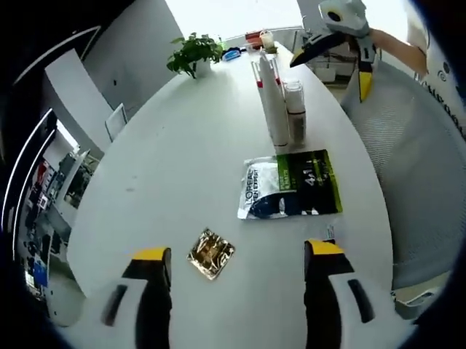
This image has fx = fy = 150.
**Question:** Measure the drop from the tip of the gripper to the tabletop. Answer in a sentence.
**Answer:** The tips are 9.3 cm up.

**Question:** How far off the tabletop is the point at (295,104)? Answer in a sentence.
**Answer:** Its height is 9.6 cm.

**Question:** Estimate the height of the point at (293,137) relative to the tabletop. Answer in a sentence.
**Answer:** It's 3.3 cm up.

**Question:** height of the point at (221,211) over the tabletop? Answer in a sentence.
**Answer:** Its height is 0.0 cm.

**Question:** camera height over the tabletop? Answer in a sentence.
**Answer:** The camera is at 21.6 cm.

